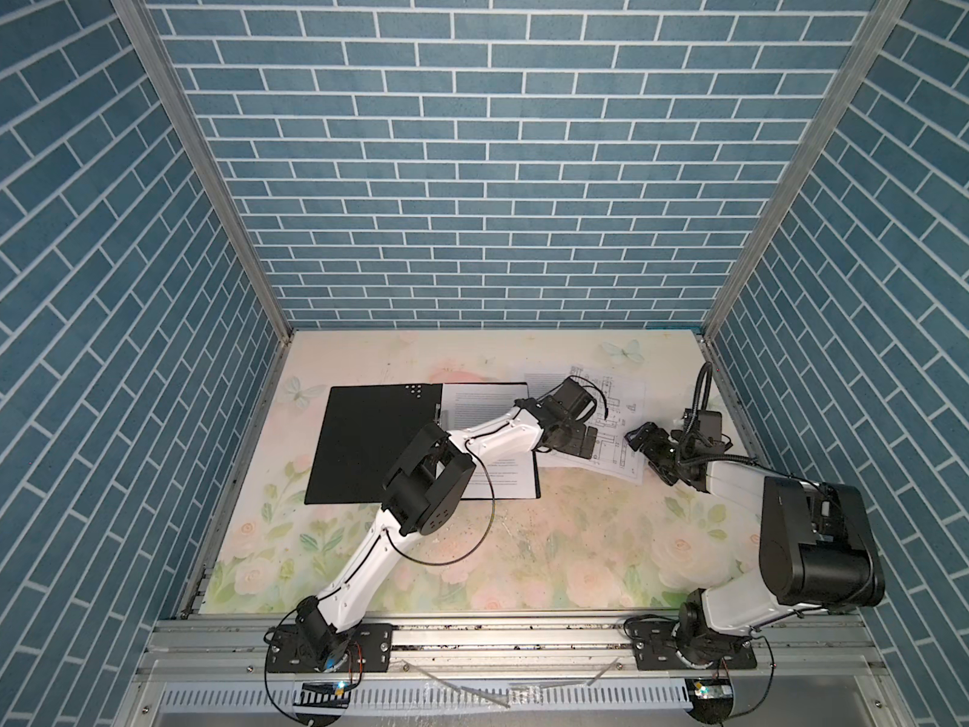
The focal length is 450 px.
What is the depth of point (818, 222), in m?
0.881
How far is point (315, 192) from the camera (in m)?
0.967
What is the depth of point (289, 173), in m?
0.939
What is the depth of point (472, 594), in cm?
81.0
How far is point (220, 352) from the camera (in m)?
0.975
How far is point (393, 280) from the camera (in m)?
1.146
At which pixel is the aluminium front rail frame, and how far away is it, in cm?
(585, 672), 73.6 cm
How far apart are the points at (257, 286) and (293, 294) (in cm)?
8.7
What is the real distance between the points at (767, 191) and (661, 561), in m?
0.813
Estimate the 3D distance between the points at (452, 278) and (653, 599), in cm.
82.9
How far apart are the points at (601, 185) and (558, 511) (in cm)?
69.3
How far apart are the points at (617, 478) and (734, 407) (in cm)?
41.8
